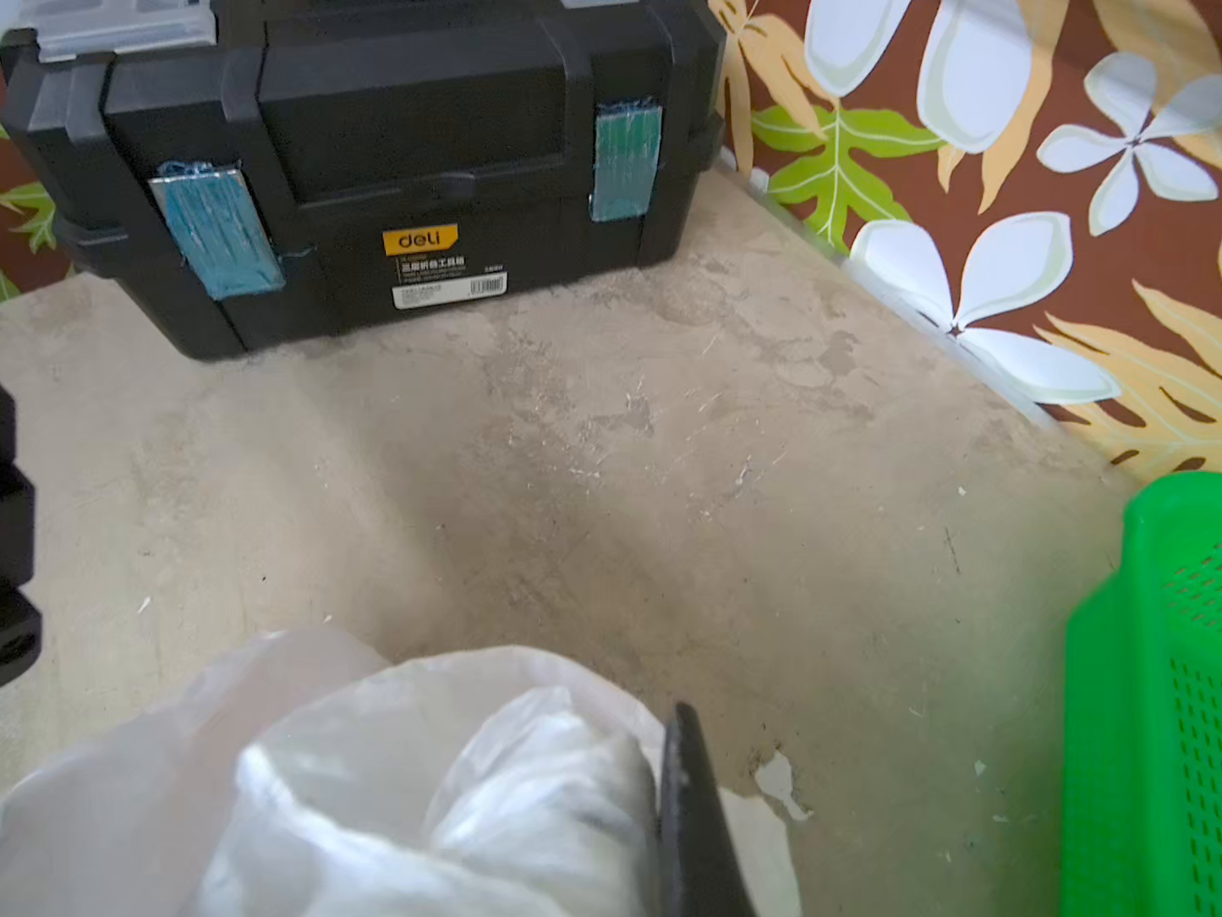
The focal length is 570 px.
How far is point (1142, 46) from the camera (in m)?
0.333
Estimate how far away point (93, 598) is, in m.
0.325
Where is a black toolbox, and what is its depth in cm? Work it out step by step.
Location: (328, 161)
Edge pixels: (30, 163), (715, 90)
Size in the image = √((715 - 30)² + (163 - 90)²) = 689 px
Real size ≈ 38.4 cm
Distance from the camera = focal length · real size / size in the image = 570 · 38.4 / 689 = 31.8 cm
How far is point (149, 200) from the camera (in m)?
0.306
